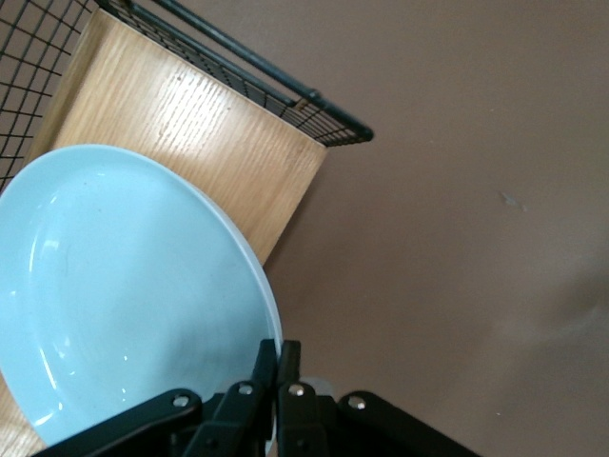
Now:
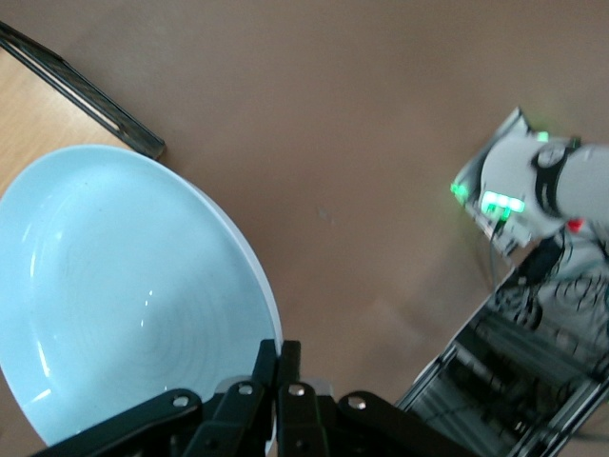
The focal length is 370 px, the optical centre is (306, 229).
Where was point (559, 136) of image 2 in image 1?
out of view
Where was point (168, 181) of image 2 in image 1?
moved
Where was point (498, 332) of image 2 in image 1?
out of view
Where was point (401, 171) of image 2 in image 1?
out of view
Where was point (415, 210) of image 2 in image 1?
out of view
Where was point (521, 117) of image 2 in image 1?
out of view
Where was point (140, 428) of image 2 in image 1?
on the gripper
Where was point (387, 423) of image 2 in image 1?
on the gripper
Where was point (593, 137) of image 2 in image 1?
out of view
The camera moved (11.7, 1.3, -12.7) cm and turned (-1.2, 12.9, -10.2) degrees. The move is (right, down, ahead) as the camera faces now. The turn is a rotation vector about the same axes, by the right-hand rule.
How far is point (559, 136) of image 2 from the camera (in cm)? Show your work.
Same point in image 1: out of view, so can't triangulate
Depth ≈ 71.5 cm
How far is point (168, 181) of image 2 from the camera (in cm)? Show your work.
Same point in image 1: it moved, so can't triangulate
Depth ≈ 15.9 cm
